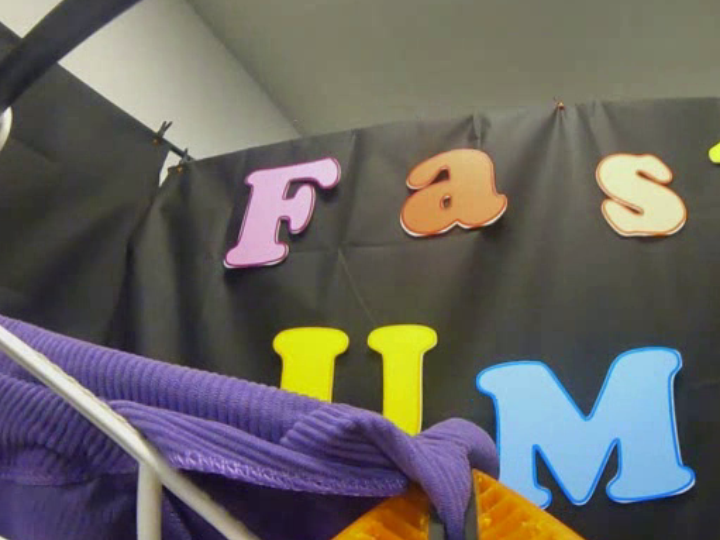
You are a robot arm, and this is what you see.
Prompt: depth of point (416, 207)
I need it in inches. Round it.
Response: 37 inches

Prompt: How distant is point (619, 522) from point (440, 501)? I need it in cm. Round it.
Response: 61 centimetres

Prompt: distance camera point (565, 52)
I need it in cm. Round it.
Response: 203 centimetres

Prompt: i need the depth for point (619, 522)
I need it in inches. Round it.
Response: 19 inches

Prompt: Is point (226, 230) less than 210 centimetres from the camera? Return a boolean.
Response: true

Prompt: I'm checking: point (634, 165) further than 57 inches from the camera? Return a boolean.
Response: false

